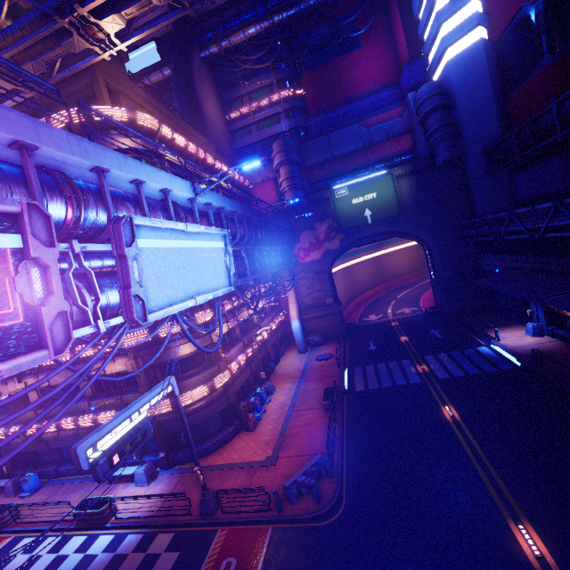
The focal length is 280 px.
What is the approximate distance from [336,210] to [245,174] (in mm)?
13708

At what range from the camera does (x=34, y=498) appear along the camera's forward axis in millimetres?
19656

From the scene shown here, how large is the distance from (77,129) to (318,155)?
87.3ft

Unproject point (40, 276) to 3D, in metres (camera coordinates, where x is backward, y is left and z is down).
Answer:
(-5.57, 4.77, -0.17)

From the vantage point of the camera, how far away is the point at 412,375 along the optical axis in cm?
2306

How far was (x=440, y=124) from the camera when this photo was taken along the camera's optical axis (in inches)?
1136

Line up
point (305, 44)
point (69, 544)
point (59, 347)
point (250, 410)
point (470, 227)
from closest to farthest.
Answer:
point (59, 347) → point (69, 544) → point (250, 410) → point (470, 227) → point (305, 44)

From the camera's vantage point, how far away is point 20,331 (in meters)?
5.22

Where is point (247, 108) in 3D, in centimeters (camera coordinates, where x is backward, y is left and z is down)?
(-4509, 599, -2797)

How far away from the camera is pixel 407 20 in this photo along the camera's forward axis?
36250 millimetres

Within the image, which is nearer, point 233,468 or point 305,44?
point 233,468

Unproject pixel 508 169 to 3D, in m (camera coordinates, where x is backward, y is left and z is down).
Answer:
(-28.67, -22.44, -11.60)

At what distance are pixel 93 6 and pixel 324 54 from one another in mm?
41475

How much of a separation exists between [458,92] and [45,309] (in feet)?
130

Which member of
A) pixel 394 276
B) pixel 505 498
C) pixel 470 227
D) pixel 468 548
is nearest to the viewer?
pixel 468 548

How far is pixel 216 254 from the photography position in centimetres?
1326

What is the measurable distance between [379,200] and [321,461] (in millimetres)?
28496

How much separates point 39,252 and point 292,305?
102 feet

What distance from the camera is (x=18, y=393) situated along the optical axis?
238 inches

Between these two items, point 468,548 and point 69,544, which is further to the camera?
point 69,544

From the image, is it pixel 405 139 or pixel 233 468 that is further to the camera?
pixel 405 139

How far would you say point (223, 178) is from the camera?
41.2 feet

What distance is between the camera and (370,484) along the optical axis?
1383cm
